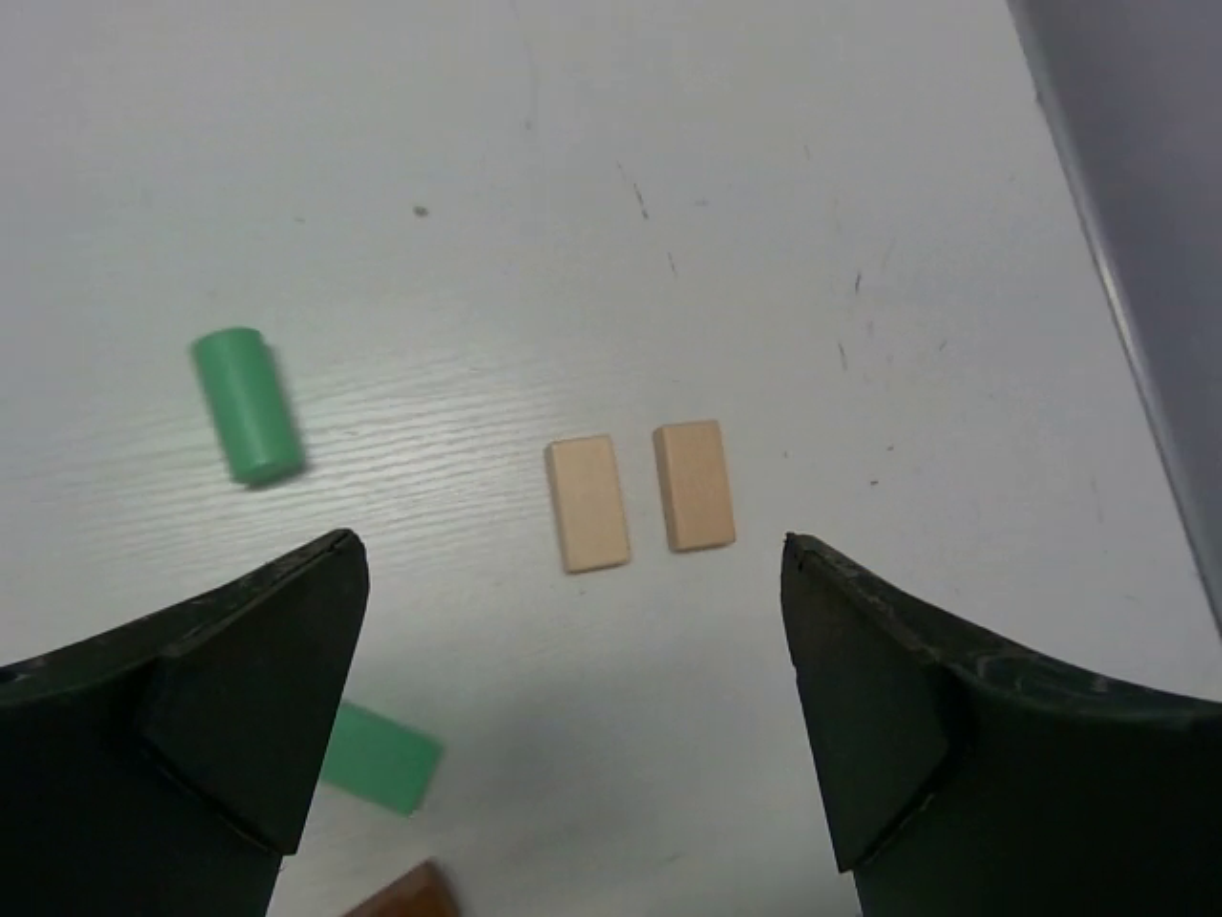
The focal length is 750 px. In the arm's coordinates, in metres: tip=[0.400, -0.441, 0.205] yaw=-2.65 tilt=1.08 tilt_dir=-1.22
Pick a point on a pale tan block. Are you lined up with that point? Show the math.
Pale tan block: pixel (583, 476)
Where the gripper would land, going straight down: (476, 577)
Offset right in the picture ~ 0.046 m
Offset up in the picture ~ 0.045 m
Picture right, in the arm's axes = (cos(yaw), sin(yaw)) = (cos(-2.65), sin(-2.65)) = (-0.882, -0.472)
Picture up, in the arm's axes = (-sin(yaw), cos(yaw)) = (0.472, -0.882)
Move = offset right * picture right + offset up * picture up = 0.046 * (-0.882, -0.472) + 0.045 * (0.472, -0.882) = (-0.019, -0.061) m
Goal = tip + move = (0.400, -0.441) + (-0.019, -0.061) = (0.381, -0.502) m
Length of the move = sqrt((-0.019)**2 + (-0.061)**2) = 0.064 m
Lined up (within 0.02 m)? 0.064 >= 0.02, so no
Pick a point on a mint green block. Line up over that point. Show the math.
Mint green block: pixel (379, 759)
Where the gripper would land, going straight down: (476, 577)
Offset right in the picture ~ -0.039 m
Offset up in the picture ~ -0.075 m
Picture right, in the arm's axes = (cos(yaw), sin(yaw)) = (cos(-2.65), sin(-2.65)) = (-0.882, -0.472)
Picture up, in the arm's axes = (-sin(yaw), cos(yaw)) = (0.472, -0.882)
Move = offset right * picture right + offset up * picture up = -0.039 * (-0.882, -0.472) + (-0.075) * (0.472, -0.882) = (-0.001, 0.085) m
Goal = tip + move = (0.400, -0.441) + (-0.001, 0.085) = (0.399, -0.356) m
Length of the move = sqrt((-0.001)**2 + 0.085**2) = 0.085 m
Already lined up (within 0.02 m)? 0.085 >= 0.02, so no
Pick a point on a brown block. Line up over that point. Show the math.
Brown block: pixel (422, 887)
Where the gripper would land, going straight down: (476, 577)
Offset right in the picture ~ -0.020 m
Offset up in the picture ~ -0.123 m
Picture right, in the arm's axes = (cos(yaw), sin(yaw)) = (cos(-2.65), sin(-2.65)) = (-0.882, -0.472)
Picture up, in the arm's axes = (-sin(yaw), cos(yaw)) = (0.472, -0.882)
Move = offset right * picture right + offset up * picture up = -0.020 * (-0.882, -0.472) + (-0.123) * (0.472, -0.882) = (-0.040, 0.118) m
Goal = tip + move = (0.400, -0.441) + (-0.040, 0.118) = (0.360, -0.323) m
Length of the move = sqrt((-0.040)**2 + 0.118**2) = 0.125 m
Already lined up (within 0.02 m)? 0.125 >= 0.02, so no
